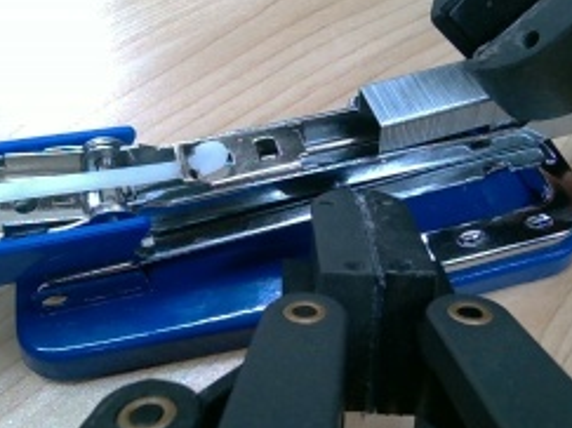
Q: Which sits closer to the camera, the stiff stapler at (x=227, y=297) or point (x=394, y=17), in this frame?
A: The stiff stapler at (x=227, y=297).
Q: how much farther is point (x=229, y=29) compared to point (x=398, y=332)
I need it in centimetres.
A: Approx. 10.7 cm.
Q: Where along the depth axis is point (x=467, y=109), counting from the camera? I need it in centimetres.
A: Approx. 10.2 cm.
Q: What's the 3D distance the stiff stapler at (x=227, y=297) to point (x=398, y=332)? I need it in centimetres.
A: Approx. 4.6 cm.
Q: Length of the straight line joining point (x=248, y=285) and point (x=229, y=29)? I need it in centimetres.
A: Approx. 10.5 cm.
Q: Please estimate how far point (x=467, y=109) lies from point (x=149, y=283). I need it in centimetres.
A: Approx. 7.4 cm.
